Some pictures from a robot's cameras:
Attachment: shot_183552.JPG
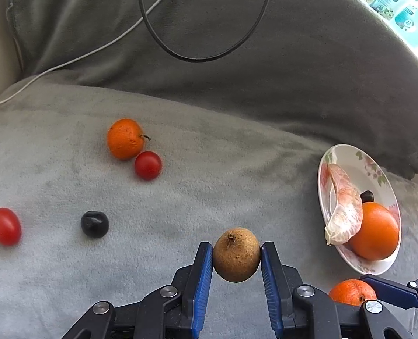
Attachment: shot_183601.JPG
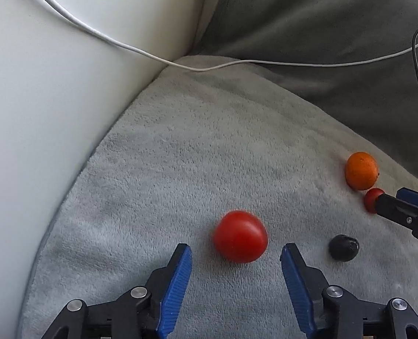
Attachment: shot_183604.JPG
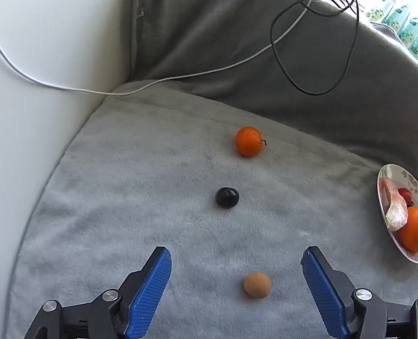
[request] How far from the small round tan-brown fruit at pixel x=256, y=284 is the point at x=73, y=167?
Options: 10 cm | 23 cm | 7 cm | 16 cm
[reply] 23 cm
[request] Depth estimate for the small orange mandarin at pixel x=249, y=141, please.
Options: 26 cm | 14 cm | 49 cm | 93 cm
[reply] 26 cm
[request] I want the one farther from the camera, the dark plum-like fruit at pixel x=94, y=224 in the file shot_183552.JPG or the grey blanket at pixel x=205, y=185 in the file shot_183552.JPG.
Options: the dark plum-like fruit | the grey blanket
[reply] the grey blanket
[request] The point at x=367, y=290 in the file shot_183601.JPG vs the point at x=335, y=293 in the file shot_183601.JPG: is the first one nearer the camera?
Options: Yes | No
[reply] No
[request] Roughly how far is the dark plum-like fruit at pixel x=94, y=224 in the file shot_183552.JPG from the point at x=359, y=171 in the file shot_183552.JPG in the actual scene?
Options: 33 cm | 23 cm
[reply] 33 cm
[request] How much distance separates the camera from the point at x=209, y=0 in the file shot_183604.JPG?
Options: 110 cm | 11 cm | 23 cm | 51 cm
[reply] 23 cm
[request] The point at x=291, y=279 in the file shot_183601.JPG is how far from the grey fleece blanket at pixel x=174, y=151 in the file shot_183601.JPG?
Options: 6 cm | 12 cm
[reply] 12 cm
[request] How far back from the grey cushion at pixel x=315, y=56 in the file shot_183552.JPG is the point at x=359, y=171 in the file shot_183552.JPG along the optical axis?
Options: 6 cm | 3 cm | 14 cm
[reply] 6 cm
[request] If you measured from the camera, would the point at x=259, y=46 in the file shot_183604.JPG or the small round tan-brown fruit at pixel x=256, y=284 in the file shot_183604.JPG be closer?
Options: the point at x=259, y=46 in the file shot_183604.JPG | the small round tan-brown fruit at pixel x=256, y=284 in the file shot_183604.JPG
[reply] the small round tan-brown fruit at pixel x=256, y=284 in the file shot_183604.JPG
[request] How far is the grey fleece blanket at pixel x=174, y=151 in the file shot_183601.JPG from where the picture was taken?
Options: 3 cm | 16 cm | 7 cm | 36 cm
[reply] 16 cm
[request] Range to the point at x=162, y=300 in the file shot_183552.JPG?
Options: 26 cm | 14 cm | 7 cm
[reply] 7 cm
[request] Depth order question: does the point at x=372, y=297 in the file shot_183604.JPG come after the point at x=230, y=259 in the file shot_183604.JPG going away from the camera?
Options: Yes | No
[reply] No
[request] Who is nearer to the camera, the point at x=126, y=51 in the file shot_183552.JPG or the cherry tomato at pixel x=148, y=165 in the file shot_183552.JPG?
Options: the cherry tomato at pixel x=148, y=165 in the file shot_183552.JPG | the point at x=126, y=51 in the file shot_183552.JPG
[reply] the cherry tomato at pixel x=148, y=165 in the file shot_183552.JPG
